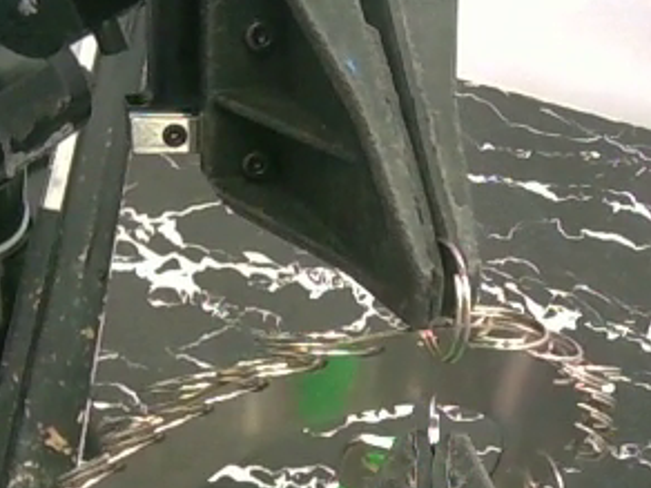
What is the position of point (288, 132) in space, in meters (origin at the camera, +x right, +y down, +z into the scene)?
(-0.007, -0.023, 0.191)

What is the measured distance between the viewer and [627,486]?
0.517 m

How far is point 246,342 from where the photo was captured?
51.2 cm

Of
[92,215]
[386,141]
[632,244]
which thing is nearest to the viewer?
[386,141]

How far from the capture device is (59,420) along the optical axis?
1.507 feet

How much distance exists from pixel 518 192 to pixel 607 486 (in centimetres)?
24.4

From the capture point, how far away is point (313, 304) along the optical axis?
0.544m

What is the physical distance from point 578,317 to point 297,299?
0.666ft

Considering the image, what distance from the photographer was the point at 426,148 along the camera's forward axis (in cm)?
16.8

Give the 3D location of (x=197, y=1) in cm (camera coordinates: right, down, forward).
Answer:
(-2.9, -5.5, 21.2)

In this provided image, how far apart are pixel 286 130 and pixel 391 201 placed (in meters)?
0.038

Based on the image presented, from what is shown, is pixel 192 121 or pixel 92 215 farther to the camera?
pixel 92 215

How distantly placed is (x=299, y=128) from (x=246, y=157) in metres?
0.026

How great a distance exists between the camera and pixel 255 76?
0.206 m

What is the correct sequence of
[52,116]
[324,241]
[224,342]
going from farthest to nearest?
[224,342] > [52,116] > [324,241]

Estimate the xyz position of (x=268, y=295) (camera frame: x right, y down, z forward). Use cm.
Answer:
(-3.3, 3.2, 53.8)

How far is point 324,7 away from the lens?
6.91 inches

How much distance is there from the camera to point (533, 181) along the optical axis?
678 millimetres

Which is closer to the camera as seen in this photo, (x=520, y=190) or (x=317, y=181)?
(x=317, y=181)

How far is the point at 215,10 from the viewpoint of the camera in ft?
0.656

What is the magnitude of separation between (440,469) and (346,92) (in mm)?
80

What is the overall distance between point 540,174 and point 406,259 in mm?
550

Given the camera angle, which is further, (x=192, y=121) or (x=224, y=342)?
(x=224, y=342)
